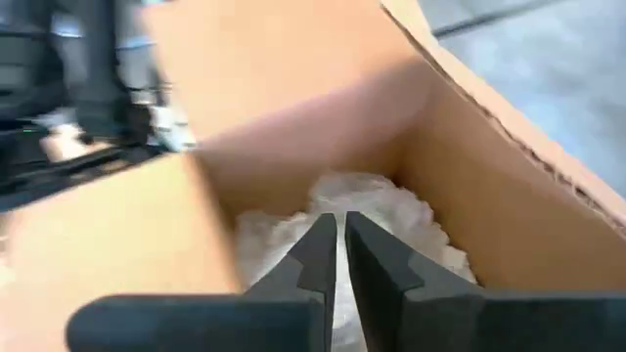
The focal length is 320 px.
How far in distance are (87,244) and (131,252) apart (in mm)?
29

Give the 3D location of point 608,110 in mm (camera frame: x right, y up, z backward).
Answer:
(1430, 321, -1520)

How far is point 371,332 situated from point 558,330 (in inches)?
1.81

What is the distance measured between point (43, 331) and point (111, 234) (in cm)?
5.8

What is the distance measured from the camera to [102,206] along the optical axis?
0.684 feet

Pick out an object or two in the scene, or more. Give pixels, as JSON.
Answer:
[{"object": "brown box walls", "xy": [473, 186]}]

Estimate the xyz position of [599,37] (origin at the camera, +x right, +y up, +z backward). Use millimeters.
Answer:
(1660, 804, -1827)

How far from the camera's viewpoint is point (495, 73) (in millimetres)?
1673

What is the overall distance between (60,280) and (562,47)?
7.803ft

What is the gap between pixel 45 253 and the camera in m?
0.192

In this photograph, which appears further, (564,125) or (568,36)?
(568,36)

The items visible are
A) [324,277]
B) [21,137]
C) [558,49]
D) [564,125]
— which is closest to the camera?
[324,277]

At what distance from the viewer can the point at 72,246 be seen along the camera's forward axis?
0.637 ft

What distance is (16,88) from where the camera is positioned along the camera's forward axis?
1.031ft

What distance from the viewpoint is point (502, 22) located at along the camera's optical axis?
191.7 cm

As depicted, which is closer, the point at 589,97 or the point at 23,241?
the point at 23,241

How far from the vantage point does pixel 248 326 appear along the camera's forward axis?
3.5cm

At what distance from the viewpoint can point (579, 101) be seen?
1.556 metres
